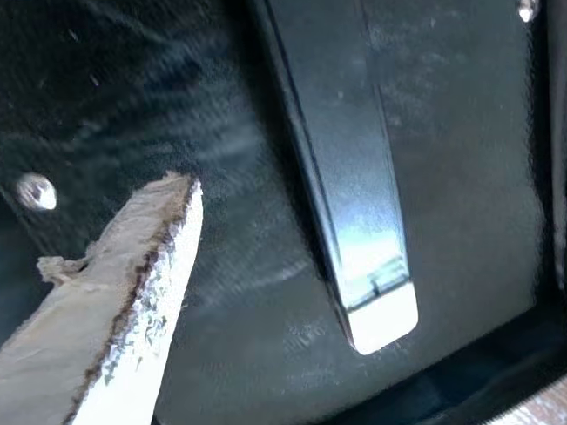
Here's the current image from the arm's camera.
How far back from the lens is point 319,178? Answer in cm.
15.4
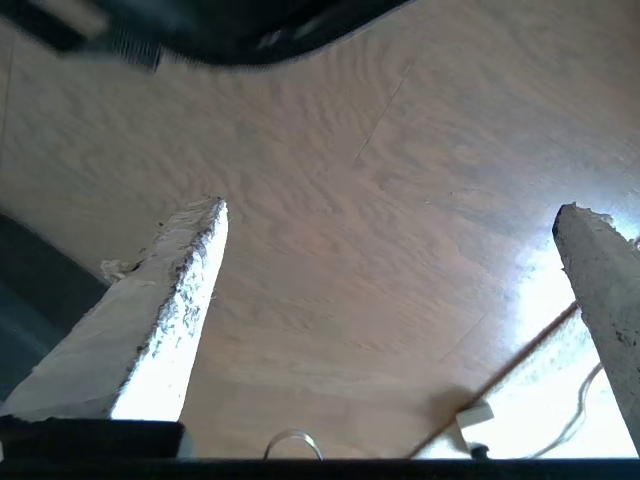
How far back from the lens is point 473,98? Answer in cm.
41.9
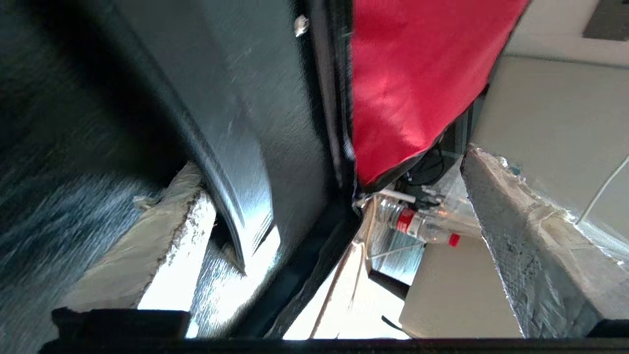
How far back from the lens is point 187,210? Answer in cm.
8.9
